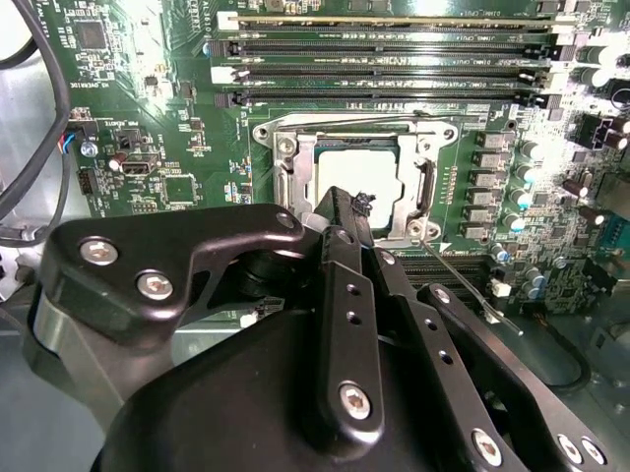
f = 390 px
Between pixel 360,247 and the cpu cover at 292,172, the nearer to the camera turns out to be pixel 360,247.
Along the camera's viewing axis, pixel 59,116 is 0.17 m out.
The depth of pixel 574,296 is 0.25 m.
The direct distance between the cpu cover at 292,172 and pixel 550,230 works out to 0.15 m.
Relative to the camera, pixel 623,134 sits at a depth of 0.19 m.
